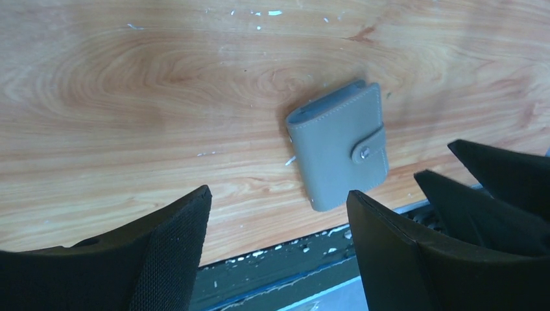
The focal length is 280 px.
### How far away along the pointing direction is the grey bifold card holder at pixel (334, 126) from the gripper fingertips? Round it. Write numbers in words.
seven centimetres

### If the jaws kept going straight ahead, would they pass within 2 centimetres of the grey bifold card holder? (yes/no)
no

